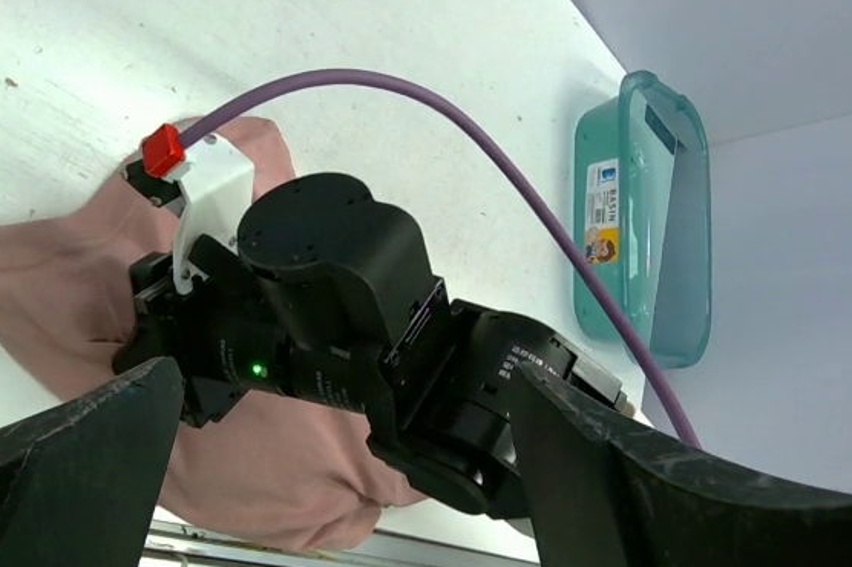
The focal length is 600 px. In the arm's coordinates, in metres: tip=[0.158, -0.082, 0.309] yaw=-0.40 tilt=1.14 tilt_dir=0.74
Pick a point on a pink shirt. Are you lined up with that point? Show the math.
Pink shirt: at (46, 279)
Spot straight below the gripper: (39, 364)
Gap right in the image ≈ 0.001 m
Gap up in the image ≈ 0.054 m
Image right, in the arm's axes = (cos(yaw), sin(yaw)) = (cos(-0.40), sin(-0.40)) = (0.921, -0.389)
Image up, in the arm's axes = (-sin(yaw), cos(yaw)) = (0.389, 0.921)
Move = gap right × image right + gap up × image up = 0.001 × (0.921, -0.389) + 0.054 × (0.389, 0.921) = (0.022, 0.049) m
New position = tip + move = (0.158, -0.082) + (0.022, 0.049) = (0.180, -0.033) m
Length of the move = √(0.022² + 0.049²) = 0.054 m
Lined up (within 0.02 m)? 0.054 ≥ 0.02, so no
